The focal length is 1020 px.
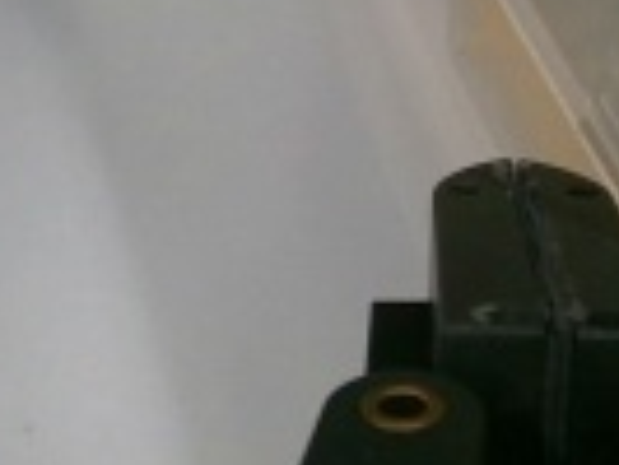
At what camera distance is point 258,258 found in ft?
0.95

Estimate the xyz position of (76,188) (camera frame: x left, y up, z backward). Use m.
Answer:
(0.066, 0.013, -0.301)

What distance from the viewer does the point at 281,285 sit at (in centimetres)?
28.6

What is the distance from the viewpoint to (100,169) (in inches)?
11.93

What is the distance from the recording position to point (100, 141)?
1.005ft

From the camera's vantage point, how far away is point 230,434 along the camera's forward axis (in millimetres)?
273

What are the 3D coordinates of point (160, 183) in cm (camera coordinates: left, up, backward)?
(4.2, 1.5, -30.0)

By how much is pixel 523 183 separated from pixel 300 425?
6.10 inches

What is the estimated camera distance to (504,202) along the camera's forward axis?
119 millimetres

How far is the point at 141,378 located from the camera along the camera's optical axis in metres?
0.28

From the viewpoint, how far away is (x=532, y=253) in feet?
0.32

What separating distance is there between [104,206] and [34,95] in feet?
0.14

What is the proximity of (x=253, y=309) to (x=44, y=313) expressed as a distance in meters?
0.06

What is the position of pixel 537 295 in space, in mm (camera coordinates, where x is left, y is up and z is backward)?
(-20, -5, -88)

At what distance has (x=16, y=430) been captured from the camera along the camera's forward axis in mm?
278
